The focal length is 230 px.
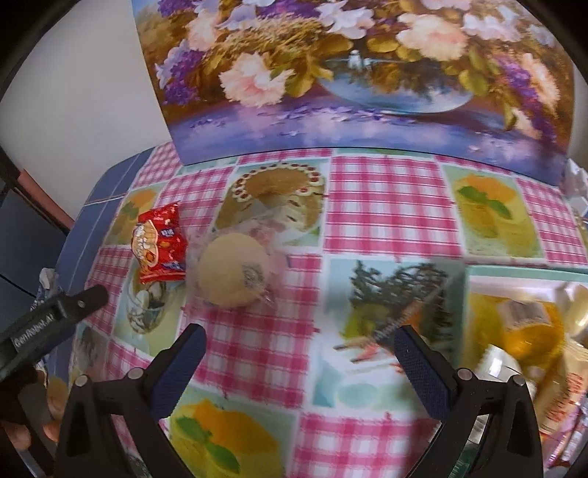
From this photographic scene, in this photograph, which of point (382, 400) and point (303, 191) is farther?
point (303, 191)

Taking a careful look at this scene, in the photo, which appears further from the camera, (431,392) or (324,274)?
(324,274)

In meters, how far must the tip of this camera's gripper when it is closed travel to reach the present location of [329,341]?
0.04

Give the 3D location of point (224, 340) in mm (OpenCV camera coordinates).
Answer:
(-61, 68, 172)

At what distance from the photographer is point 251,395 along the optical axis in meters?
0.15

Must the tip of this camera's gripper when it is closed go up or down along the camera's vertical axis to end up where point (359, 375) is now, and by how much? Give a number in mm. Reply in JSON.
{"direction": "down", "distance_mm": 45}

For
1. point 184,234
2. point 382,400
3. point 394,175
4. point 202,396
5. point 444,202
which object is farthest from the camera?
point 184,234

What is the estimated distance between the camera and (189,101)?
21.9 cm

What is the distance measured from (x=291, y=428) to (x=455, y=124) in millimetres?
331

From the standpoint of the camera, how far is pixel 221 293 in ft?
0.52

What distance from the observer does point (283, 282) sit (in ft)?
0.60

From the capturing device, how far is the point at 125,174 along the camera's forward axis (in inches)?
14.97

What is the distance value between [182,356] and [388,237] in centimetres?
17.1

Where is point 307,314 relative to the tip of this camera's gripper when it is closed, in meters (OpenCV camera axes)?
(0.006, 0.005, 0.039)

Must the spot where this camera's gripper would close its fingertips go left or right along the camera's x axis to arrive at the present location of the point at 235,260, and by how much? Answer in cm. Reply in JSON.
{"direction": "left", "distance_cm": 4.4}

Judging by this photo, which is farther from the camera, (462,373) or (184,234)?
(184,234)

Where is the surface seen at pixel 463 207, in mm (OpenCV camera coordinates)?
(163, -50, 175)

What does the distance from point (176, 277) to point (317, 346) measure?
5.83 inches

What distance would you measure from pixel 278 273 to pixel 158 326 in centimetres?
13.7

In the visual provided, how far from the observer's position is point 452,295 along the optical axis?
0.479ft

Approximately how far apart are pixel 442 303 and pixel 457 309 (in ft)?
0.05

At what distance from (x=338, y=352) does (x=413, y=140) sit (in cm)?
23.4

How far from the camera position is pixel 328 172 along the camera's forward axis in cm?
22.6

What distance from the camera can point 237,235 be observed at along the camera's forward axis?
0.17 meters

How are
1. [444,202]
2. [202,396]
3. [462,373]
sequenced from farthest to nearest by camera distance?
[444,202] > [202,396] > [462,373]

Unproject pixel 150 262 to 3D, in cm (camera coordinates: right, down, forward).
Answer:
(-14.9, 0.3, 19.3)

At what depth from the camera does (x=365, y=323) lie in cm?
15.5
